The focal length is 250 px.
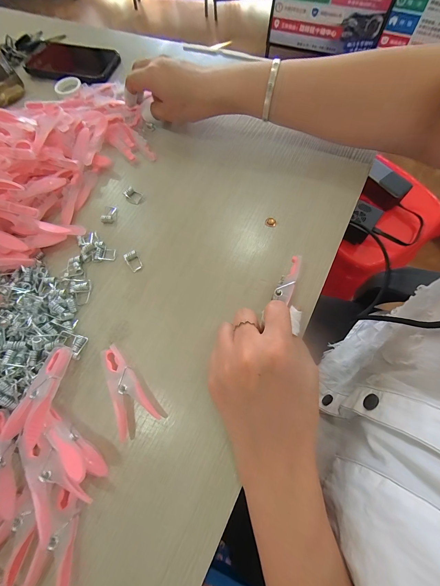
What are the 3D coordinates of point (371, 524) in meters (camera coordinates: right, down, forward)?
(0.095, 0.146, 0.160)

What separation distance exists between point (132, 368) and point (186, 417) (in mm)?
65

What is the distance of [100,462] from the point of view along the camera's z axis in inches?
8.23

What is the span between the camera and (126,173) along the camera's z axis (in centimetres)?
32.9

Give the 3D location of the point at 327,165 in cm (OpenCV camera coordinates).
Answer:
(12.7, -15.1, 30.0)

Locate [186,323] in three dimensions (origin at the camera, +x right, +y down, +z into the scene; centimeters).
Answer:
(-3.3, 3.0, 25.4)

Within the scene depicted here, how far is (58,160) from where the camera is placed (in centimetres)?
30.5

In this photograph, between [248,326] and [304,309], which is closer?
[248,326]

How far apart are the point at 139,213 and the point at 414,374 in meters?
0.313

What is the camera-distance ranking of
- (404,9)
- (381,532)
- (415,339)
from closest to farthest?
(381,532), (415,339), (404,9)

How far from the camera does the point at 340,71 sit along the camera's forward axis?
235mm

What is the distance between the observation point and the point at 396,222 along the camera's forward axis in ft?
1.944

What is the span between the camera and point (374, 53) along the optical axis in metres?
0.226

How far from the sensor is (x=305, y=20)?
4.245ft

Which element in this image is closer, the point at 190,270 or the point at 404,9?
the point at 190,270

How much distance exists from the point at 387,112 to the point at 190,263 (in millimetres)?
235

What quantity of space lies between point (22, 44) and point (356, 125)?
579 millimetres

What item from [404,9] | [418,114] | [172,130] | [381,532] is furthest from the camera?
[404,9]

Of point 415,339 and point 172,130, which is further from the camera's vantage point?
point 172,130

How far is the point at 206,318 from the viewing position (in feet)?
0.834

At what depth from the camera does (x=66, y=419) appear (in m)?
0.223

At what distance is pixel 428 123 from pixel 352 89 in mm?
75

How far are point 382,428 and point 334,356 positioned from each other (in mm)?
152
